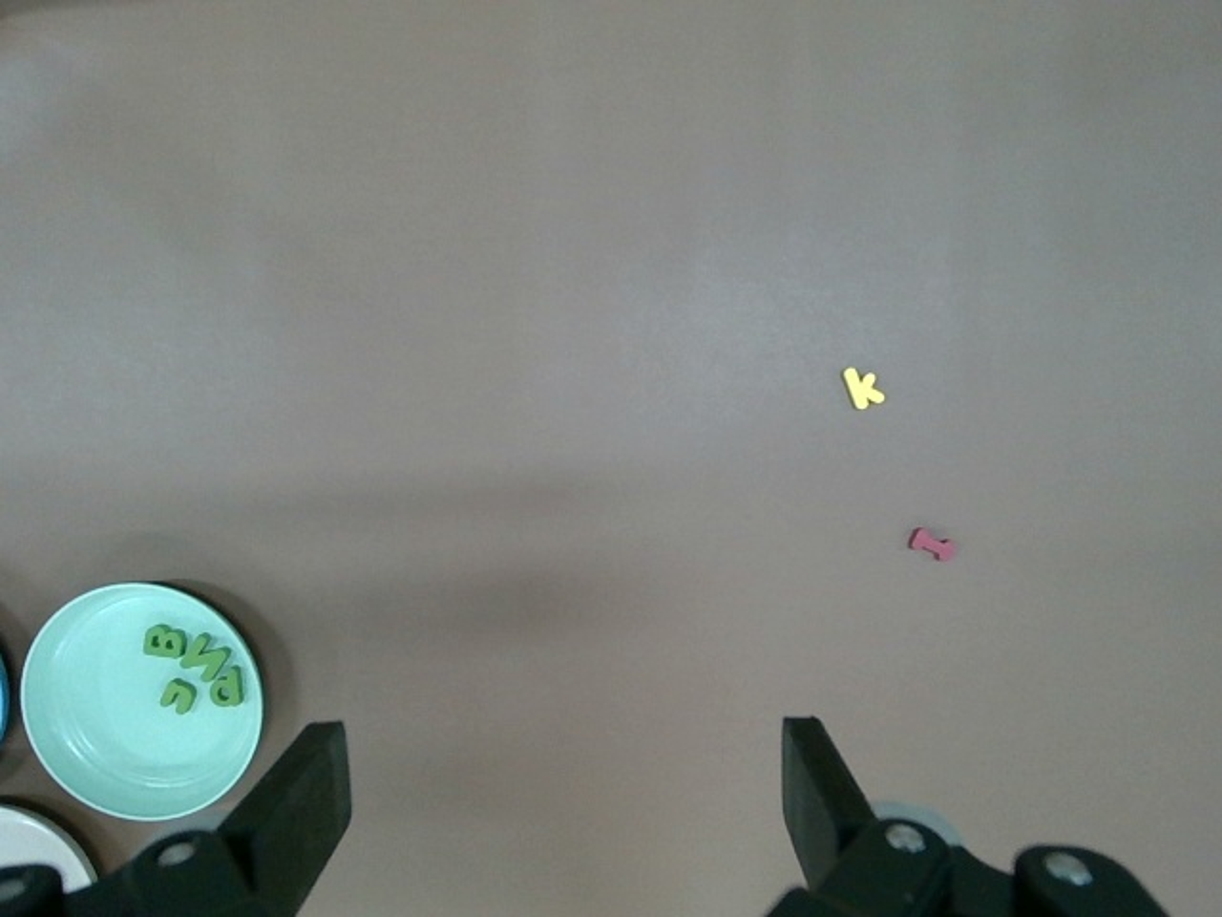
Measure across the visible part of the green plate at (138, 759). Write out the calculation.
Real size ≈ 19.5 cm
Opposite edges: (90, 805), (194, 598)
Size in the image = √((194 − 90)² + (805 − 598)²) = 232 px
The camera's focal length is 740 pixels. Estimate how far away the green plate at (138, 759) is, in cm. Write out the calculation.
Distance from the camera = focal length × real size / size in the image = 740 × 19.5 / 232 = 62.2 cm
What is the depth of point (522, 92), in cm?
56.9
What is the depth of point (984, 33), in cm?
55.2
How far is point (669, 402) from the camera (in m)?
0.584
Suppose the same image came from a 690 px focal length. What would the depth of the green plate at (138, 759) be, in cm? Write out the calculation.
Distance from the camera = focal length × real size / size in the image = 690 × 19.5 / 232 = 58.0 cm
